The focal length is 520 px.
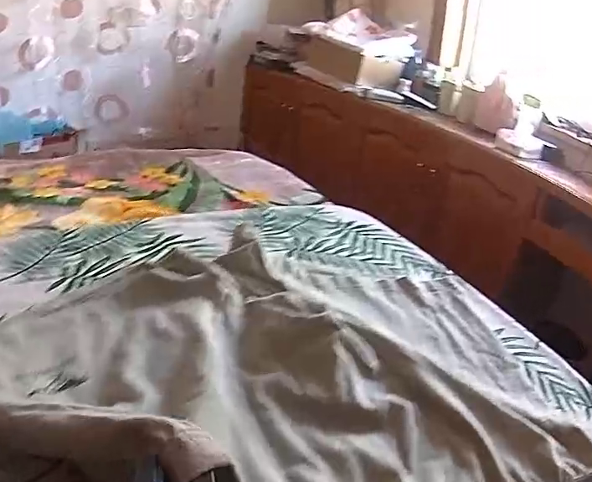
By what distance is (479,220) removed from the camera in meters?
1.477

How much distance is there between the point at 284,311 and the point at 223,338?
0.145 feet

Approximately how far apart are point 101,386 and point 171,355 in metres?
0.046

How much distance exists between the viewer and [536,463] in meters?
0.272

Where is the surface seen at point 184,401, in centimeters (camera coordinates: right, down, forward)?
(-5.8, 8.4, 25.7)

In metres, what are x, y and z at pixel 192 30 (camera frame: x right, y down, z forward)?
(-0.391, -0.914, 2.062)

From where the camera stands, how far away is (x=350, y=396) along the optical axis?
28.6cm

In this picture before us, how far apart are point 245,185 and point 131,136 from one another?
3.123 feet

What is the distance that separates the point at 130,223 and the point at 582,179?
145.2 centimetres

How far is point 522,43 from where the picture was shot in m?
1.758

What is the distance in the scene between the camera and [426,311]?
0.419m

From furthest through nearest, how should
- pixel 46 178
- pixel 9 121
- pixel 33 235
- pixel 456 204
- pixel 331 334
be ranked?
pixel 9 121, pixel 456 204, pixel 46 178, pixel 33 235, pixel 331 334

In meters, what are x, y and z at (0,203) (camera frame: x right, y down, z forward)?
(-0.685, -0.115, 1.081)

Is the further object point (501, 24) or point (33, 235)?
point (501, 24)

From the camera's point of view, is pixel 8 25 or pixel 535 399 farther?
pixel 8 25

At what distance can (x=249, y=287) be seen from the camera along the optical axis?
0.379 meters

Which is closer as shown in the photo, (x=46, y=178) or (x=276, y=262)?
(x=276, y=262)

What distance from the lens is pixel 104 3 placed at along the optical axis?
1828 mm

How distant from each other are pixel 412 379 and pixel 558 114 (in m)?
1.691

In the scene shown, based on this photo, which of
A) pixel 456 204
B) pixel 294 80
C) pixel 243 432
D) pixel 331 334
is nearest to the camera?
pixel 243 432

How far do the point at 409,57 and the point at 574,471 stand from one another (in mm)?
1918

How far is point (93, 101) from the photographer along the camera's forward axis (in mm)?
1957

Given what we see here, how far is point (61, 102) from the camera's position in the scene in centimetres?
189.1
